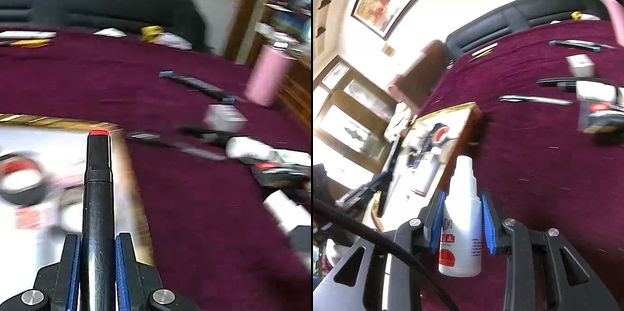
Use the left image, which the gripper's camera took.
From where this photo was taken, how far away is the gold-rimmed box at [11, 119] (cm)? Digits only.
26.3
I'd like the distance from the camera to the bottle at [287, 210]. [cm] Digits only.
31.8
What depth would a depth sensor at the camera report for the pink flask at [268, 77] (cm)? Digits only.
58.8
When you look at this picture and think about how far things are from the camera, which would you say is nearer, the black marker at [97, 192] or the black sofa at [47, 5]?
black marker
